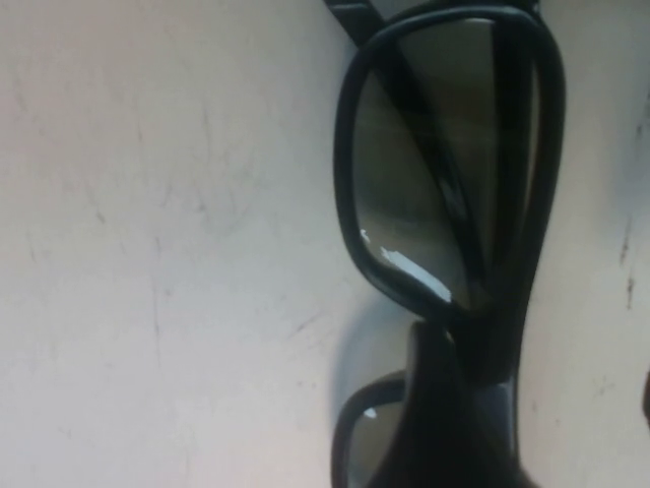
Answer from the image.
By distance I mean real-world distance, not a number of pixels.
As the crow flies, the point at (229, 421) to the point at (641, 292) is 0.111 m.
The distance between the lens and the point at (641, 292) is 0.156 m.
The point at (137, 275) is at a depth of 0.152 m.
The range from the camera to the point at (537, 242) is 0.150 m.
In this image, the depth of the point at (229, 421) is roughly 0.164 m.
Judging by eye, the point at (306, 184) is 0.146 m from the camera.
